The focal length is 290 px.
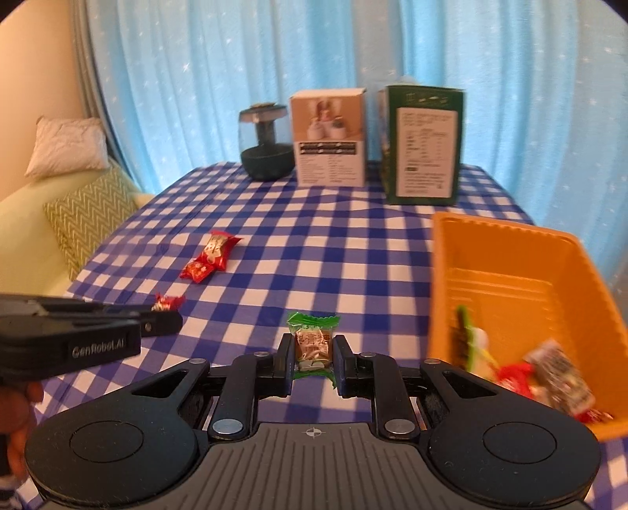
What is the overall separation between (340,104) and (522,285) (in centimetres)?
41.1

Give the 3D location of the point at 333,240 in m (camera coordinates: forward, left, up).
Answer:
(0.408, -0.029, 0.043)

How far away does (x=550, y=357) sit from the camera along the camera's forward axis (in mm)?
199

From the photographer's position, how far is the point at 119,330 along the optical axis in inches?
4.51

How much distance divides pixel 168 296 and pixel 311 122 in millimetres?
386

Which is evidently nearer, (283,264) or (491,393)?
(491,393)

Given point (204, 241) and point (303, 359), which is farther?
point (204, 241)

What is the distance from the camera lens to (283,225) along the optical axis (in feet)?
1.481

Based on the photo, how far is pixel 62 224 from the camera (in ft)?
2.891

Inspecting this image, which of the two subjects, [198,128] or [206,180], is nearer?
[206,180]

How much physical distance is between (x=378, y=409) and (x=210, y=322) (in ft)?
0.922

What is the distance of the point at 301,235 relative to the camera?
16.68 inches

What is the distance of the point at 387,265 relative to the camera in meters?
0.359

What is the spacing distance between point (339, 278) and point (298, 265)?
0.186 feet

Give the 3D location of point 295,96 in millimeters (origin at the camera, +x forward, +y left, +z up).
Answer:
(474, 32, 322)

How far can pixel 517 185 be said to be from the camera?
0.656 meters

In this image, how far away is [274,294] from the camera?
0.339 metres

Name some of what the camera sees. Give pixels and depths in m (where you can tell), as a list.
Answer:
- zigzag cushion (90, 220): 0.957 m
- orange bin (510, 251): 0.306 m
- pale sofa (24, 220)
- green candy (313, 343): 0.133 m
